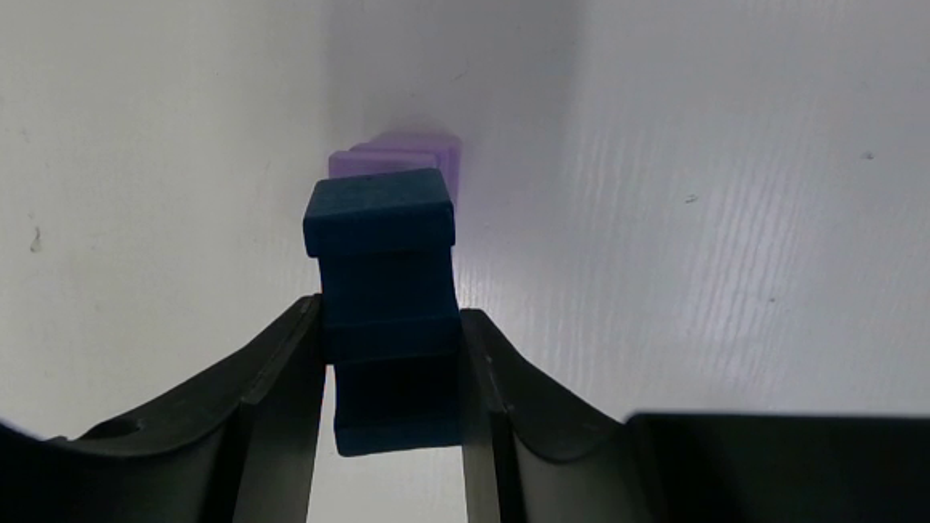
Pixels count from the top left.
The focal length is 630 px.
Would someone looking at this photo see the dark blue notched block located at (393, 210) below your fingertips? no
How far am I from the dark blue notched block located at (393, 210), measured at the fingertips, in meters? 0.034
